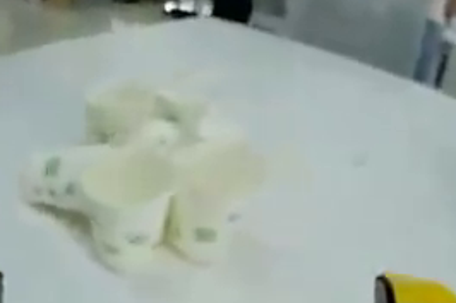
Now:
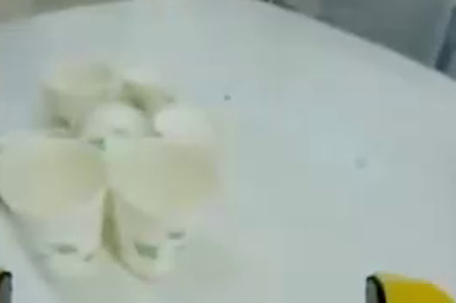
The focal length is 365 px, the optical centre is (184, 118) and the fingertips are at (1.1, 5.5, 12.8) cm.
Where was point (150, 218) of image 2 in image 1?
[210, 206]
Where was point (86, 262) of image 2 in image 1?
[152, 251]
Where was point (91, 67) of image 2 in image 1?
[126, 88]
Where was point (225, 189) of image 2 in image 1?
[265, 183]
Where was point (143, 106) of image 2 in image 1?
[177, 118]
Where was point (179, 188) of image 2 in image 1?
[233, 181]
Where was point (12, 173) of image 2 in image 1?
[97, 173]
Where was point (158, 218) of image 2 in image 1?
[218, 206]
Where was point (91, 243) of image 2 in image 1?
[157, 234]
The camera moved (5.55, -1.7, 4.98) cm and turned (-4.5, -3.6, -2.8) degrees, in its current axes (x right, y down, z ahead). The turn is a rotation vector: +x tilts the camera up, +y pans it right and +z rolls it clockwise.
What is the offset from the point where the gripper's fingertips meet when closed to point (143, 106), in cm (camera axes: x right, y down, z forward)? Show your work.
Same point in image 1: (177, 118)
Lens distortion: small
With the camera's turn undone = (177, 118) rotated by (4.5, 3.6, 2.8) degrees = (201, 89)
Shift in x = 201 - 143 = 58 px
Pixels from centre = 201 - 184 = 17 px
Depth = (focal length * move right - pixels from centre * move ahead) / shift = (365 * 5.55 - 17 * 4.98) / 58 = (2025.75 - 84.66) / 58 = 1941.09 / 58 = 33.5 cm
Right of the camera = (x - centre x) * depth / focal length = (143 - 184) * 33.5 / 365 = -3.8 cm
Down from the camera = (y - centre y) * depth / focal length = (106 - 118) * 33.5 / 365 = -1.1 cm
From the fingertips = (right, down, depth) - fingertips = (-3.8, -1.1, 33.5) - (1.1, 5.5, 12.8) = (-4.9, -6.6, 20.7) cm
Between the fingers? no
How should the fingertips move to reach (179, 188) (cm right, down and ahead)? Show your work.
Same point in image 1: (233, 181)
Lens distortion: small
With the camera's turn undone = (233, 181) rotated by (4.5, 3.6, 2.8) degrees = (253, 155)
Shift in x = 253 - 179 = 74 px
Pixels from centre = 253 - 184 = 69 px
Depth = (focal length * move right - pixels from centre * move ahead) / shift = (365 * 5.55 - 69 * 4.98) / 74 = (2025.75 - 343.62) / 74 = 1682.13 / 74 = 22.7 cm
Right of the camera = (x - centre x) * depth / focal length = (179 - 184) * 22.7 / 365 = -0.3 cm
Down from the camera = (y - centre y) * depth / focal length = (188 - 118) * 22.7 / 365 = 4.4 cm
From the fingertips = (right, down, depth) - fingertips = (-0.3, 4.4, 22.7) - (1.1, 5.5, 12.8) = (-1.4, -1.1, 9.9) cm
Between the fingers? no
